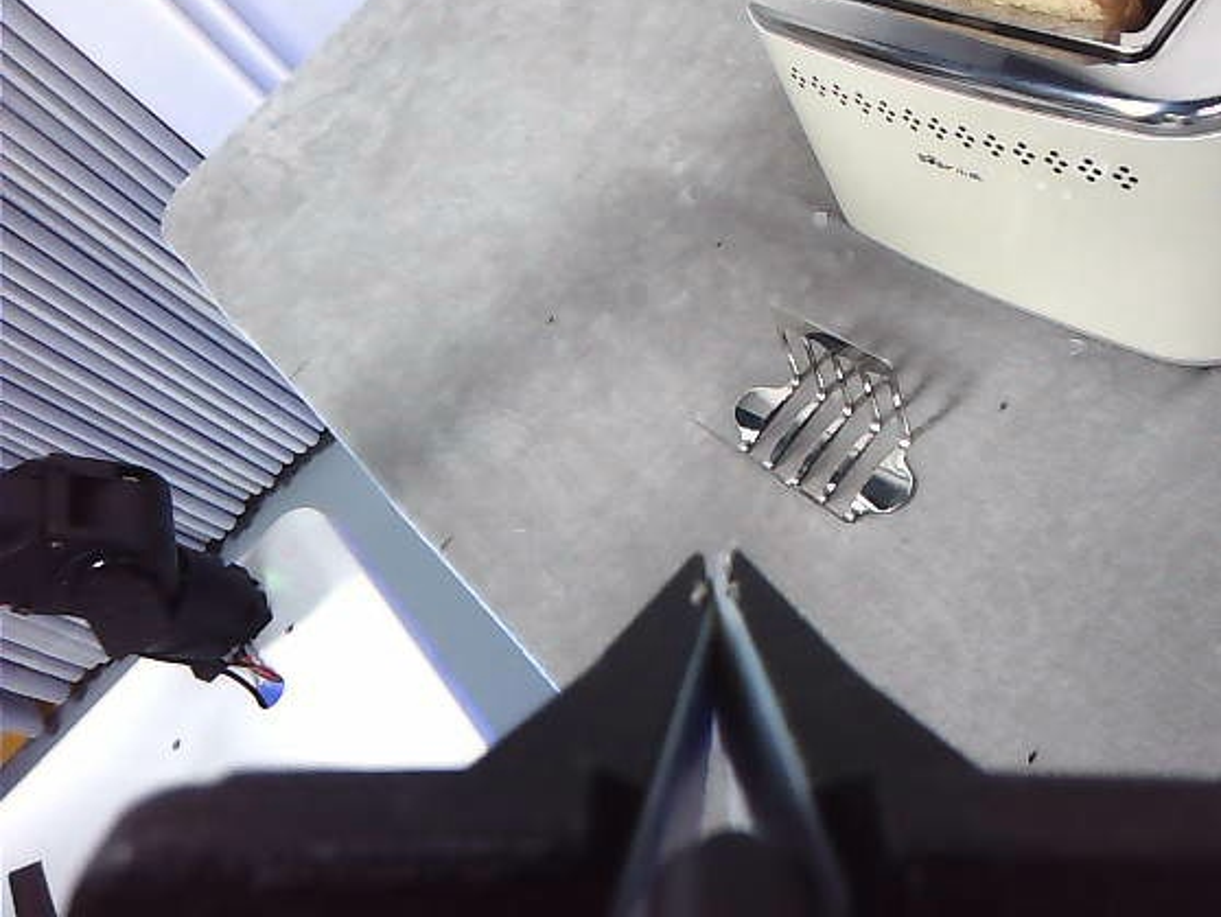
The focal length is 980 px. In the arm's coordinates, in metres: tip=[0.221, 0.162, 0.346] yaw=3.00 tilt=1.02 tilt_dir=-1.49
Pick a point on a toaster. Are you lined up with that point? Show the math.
Toaster: at (1160, 189)
Where the gripper would land if it went straight down: below the picture
Offset right in the picture ≈ 0.104 m
Offset up in the picture ≈ 0.211 m
Picture right, in the arm's axes = (cos(yaw), sin(yaw)) = (cos(3.00), sin(3.00)) = (-0.990, 0.141)
Picture up, in the arm's axes = (-sin(yaw), cos(yaw)) = (-0.141, -0.990)
Move = offset right × picture right + offset up × picture up = 0.104 × (-0.990, 0.141) + 0.211 × (-0.141, -0.990) = (-0.133, -0.194) m
Goal = tip + move = (0.221, 0.162) + (-0.133, -0.194) = (0.088, -0.032) m
Distance to move = √((-0.133)² + (-0.194)²) = 0.235 m
Lined up (within 0.02 m)? 0.235 ≥ 0.02, so no
